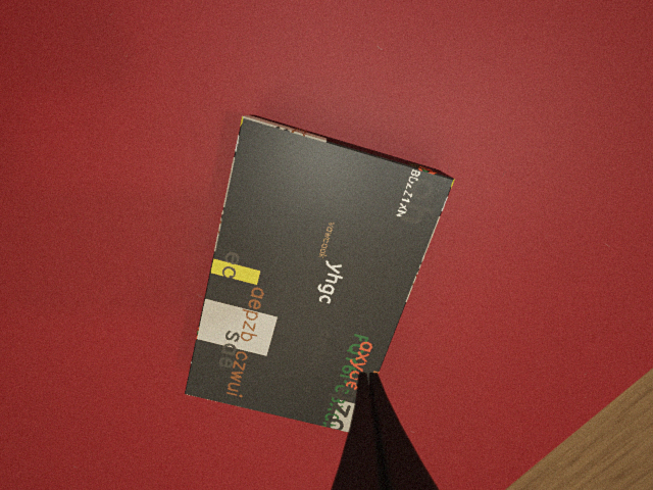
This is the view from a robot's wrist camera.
Checking: how far is the point at column 232, row 133 from the box at column 309, row 271?
Answer:
Around 88 mm.
Find the distance between the box at column 309, row 271 and the camera.
Answer:
Roughly 216 mm from the viewpoint.
Need depth of the point at column 232, row 133 from the camera.
Answer:
I'd estimate 225 mm.
